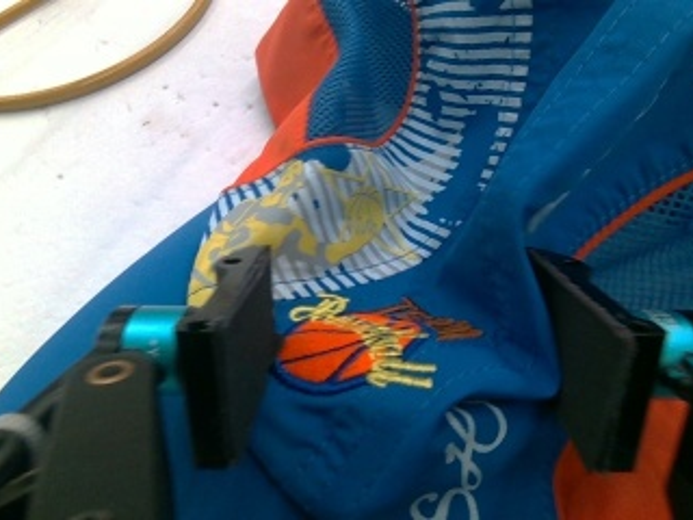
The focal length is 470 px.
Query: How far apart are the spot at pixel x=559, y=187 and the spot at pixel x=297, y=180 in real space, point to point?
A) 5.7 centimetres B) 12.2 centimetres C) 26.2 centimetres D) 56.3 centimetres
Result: A
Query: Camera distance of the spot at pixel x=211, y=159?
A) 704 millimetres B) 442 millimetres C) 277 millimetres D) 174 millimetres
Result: D
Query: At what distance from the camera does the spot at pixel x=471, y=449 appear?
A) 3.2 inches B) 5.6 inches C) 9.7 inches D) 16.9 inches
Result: A
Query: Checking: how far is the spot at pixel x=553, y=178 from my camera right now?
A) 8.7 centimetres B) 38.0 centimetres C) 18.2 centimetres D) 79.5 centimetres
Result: A
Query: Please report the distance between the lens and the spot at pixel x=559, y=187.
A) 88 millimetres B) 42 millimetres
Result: A
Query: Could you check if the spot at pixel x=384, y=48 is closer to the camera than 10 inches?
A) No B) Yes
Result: B
